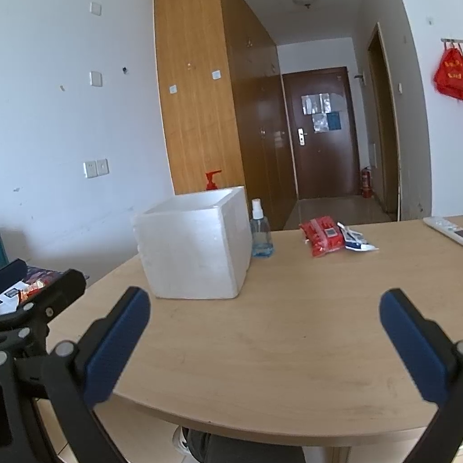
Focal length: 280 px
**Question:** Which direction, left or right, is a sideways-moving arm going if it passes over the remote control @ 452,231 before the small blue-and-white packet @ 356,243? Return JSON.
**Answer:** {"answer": "left"}

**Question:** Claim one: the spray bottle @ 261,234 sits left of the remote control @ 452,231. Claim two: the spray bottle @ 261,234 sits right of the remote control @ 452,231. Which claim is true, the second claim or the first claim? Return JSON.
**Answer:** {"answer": "the first claim"}

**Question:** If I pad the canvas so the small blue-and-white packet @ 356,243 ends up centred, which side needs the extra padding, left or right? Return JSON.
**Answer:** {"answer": "right"}

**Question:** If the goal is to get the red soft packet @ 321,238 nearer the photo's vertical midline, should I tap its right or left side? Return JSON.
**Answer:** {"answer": "right"}

